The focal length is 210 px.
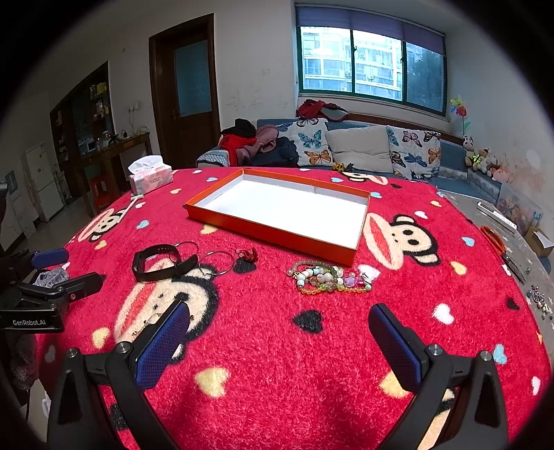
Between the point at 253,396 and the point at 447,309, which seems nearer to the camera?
the point at 253,396

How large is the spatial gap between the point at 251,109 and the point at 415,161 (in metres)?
1.659

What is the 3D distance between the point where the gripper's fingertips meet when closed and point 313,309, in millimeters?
107

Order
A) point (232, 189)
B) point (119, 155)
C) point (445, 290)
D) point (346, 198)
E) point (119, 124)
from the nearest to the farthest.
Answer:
1. point (445, 290)
2. point (346, 198)
3. point (232, 189)
4. point (119, 124)
5. point (119, 155)

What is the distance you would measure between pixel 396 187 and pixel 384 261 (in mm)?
309

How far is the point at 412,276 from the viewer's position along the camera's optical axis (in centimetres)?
24.7

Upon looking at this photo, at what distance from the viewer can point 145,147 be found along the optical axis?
2.147 metres

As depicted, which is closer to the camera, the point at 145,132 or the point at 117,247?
the point at 117,247

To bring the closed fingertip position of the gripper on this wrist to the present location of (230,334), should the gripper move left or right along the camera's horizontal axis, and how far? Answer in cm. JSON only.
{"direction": "left", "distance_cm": 4.8}

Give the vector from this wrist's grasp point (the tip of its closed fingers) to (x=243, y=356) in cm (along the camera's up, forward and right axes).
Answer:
(-7.2, 4.6, -3.3)

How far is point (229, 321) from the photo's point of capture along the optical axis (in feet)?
0.677

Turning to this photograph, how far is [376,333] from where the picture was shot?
3.78 inches

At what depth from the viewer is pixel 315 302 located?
0.753 feet

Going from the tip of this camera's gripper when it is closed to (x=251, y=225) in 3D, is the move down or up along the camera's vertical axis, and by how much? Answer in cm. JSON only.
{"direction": "up", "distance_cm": 5.7}

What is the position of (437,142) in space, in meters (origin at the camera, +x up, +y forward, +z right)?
(0.933, 1.456, 1.540)

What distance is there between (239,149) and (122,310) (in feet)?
4.860

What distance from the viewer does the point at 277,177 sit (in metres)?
0.467

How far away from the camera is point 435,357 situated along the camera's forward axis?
5.6 centimetres

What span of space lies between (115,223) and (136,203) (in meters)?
0.100

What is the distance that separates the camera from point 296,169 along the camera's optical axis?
0.586 m

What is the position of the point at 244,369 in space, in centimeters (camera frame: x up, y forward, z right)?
(-11.6, 16.4, -3.0)

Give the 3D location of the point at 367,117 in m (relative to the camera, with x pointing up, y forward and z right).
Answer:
(1.295, 1.851, 0.961)

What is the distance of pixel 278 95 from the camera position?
175.6cm

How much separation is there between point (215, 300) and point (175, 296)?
54 mm

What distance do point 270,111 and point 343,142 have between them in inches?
31.71

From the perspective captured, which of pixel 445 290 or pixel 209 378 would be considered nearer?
pixel 209 378

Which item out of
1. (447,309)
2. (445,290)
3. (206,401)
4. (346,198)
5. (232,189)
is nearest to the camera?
(206,401)
